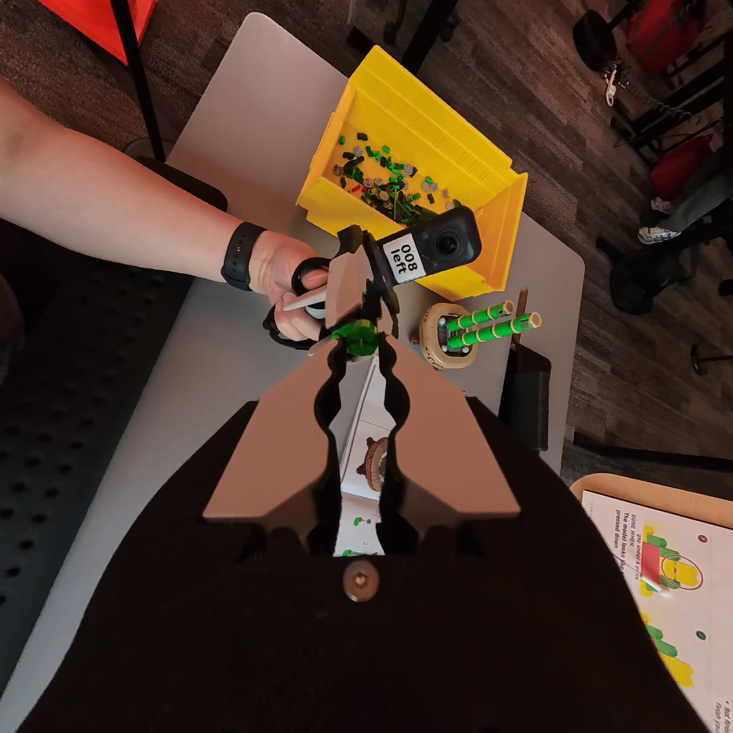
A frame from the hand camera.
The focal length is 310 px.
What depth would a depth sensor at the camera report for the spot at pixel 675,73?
approximately 2694 millimeters

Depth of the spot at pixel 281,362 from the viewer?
approximately 393 millimeters

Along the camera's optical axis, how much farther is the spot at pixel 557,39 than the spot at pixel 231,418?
approximately 1981 millimeters

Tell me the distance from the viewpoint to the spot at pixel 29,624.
approximately 266 millimeters

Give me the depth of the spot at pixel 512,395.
approximately 552 millimeters

